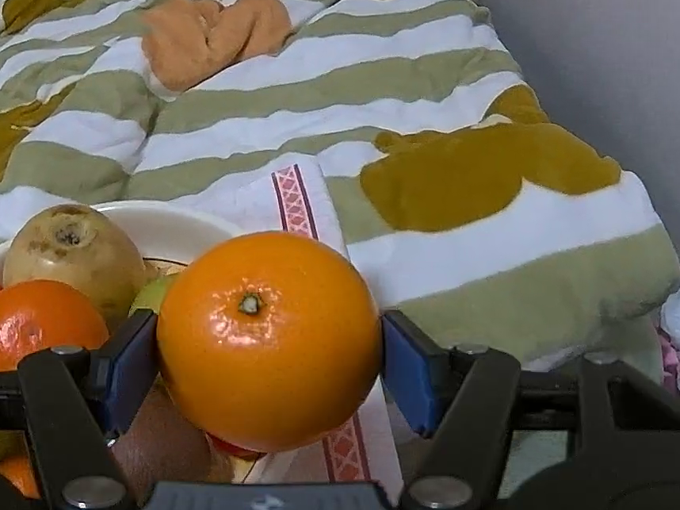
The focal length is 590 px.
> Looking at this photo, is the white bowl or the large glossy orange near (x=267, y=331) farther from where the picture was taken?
The white bowl.
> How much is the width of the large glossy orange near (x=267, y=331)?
4.9 centimetres.
